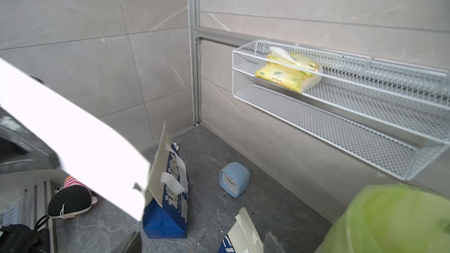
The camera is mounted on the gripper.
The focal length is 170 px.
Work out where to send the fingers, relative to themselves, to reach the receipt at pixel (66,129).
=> 3.5 inches to the left; 1.9 inches up; 1.4 inches forward.
